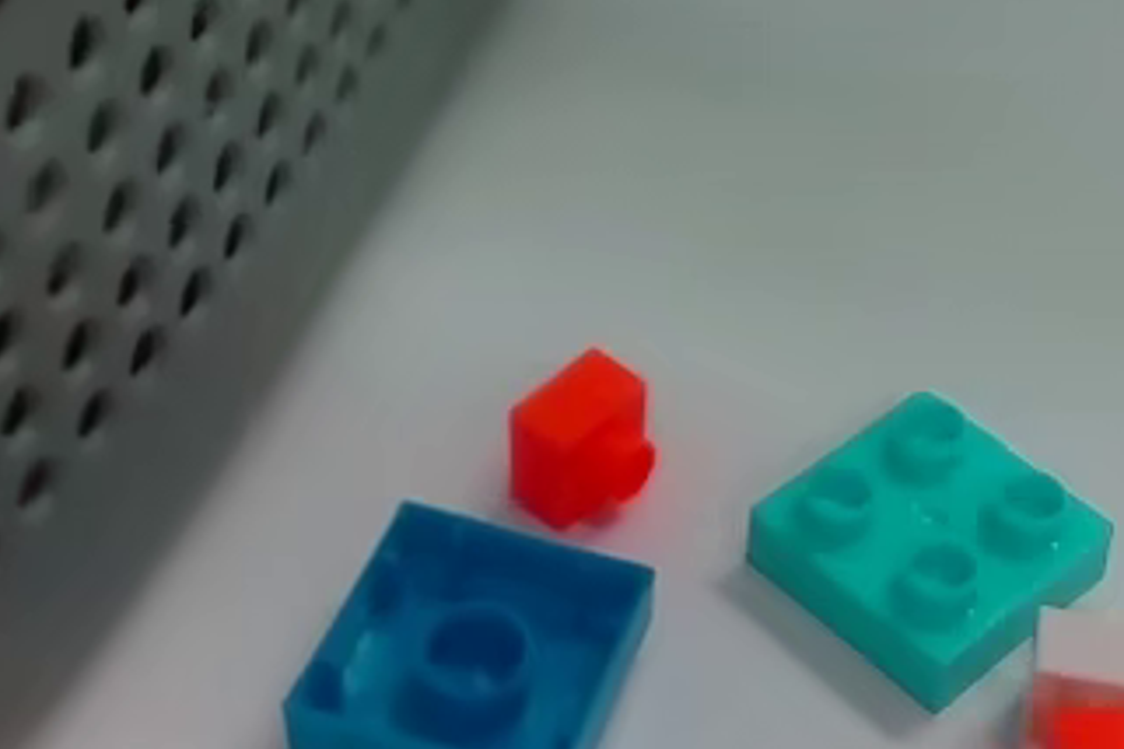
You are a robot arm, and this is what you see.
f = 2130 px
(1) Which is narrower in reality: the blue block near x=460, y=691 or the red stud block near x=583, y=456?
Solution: The red stud block
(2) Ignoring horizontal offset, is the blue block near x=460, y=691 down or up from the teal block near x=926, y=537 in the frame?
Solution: Down
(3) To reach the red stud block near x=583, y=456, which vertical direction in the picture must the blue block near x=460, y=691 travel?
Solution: Up
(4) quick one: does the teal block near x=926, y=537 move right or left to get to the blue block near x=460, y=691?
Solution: Left
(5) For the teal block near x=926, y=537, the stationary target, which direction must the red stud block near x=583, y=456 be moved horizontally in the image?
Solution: Right
